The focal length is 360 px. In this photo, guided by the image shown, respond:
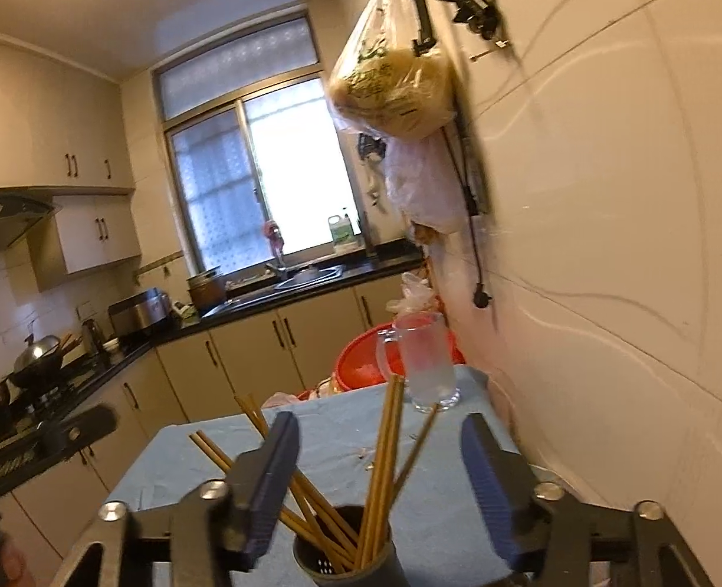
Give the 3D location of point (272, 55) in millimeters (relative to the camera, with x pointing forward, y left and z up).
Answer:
(1999, 602, 1611)

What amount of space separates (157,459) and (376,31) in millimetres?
919

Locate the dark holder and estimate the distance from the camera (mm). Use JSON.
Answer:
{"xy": [355, 579], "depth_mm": 200}

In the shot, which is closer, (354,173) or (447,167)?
(447,167)

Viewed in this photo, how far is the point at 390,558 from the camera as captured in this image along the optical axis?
0.22 meters

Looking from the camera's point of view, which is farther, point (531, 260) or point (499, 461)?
point (531, 260)

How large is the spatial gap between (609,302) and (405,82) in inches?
18.50

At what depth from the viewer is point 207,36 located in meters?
1.83

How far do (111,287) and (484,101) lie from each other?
8.023 feet

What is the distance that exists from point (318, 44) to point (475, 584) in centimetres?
252.7

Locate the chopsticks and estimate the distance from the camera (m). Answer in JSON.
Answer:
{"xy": [380, 484], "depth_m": 0.220}

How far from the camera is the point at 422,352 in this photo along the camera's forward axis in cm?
54.1

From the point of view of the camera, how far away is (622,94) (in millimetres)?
206

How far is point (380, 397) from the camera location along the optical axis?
2.131ft

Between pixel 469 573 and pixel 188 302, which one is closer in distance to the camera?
pixel 469 573

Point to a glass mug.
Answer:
(427,360)

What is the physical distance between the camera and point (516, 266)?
0.57 metres

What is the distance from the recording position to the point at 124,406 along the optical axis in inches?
50.33

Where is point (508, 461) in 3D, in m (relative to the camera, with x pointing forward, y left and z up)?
(0.085, -0.040, -0.045)

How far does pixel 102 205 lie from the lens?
5.646 feet
